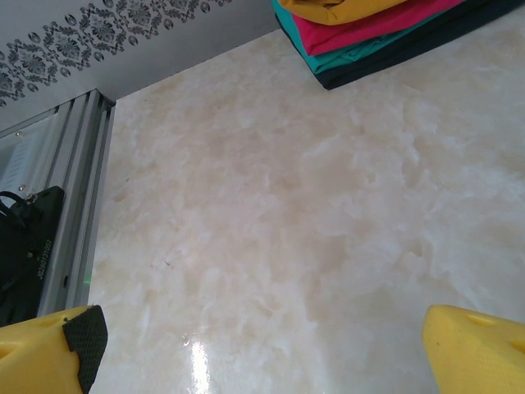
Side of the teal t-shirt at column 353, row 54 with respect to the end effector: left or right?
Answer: I'd say right.
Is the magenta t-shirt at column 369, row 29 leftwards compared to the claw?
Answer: no
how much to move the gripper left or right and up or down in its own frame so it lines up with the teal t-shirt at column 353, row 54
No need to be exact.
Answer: Go 9 centimeters to the right and 6 centimeters up.
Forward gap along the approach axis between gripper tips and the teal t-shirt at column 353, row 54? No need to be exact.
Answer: Close to 28 centimeters.
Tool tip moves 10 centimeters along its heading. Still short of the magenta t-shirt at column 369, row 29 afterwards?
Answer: yes
